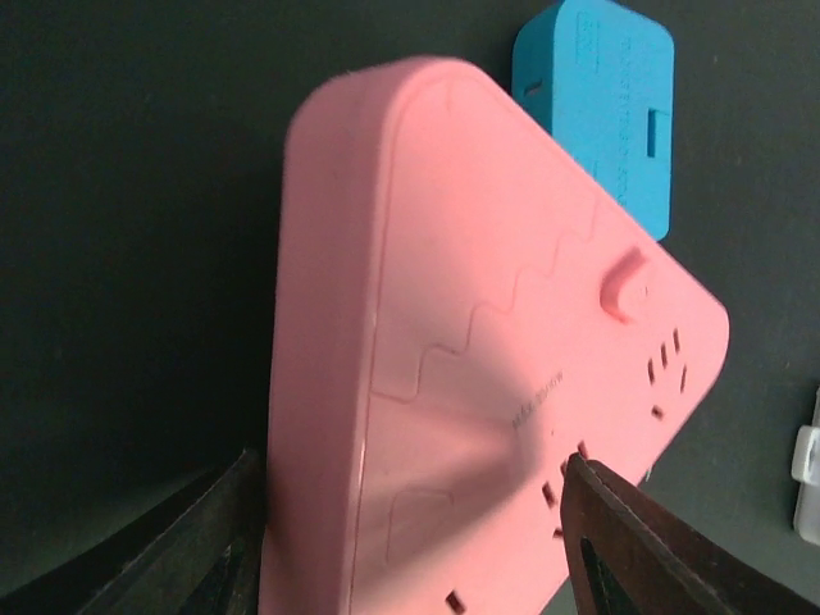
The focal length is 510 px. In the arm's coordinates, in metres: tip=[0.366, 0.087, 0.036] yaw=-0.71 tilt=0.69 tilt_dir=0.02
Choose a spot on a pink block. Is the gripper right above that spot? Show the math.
Pink block: at (482, 323)
Where the gripper would land: (414, 485)
Error right in the image ≈ -0.001 m
Error up in the image ≈ 0.032 m
Image right, in the arm's axes = (cos(yaw), sin(yaw)) = (cos(-0.71), sin(-0.71)) = (0.758, -0.652)
Image up, in the arm's axes = (-sin(yaw), cos(yaw)) = (0.652, 0.758)
Move = error right × image right + error up × image up = -0.001 × (0.758, -0.652) + 0.032 × (0.652, 0.758) = (0.020, 0.025) m
Goal = tip + move = (0.366, 0.087) + (0.020, 0.025) = (0.386, 0.112) m
Length of the move = √(0.020² + 0.025²) = 0.032 m
Lined up (within 0.02 m)? 0.032 ≥ 0.02, so no
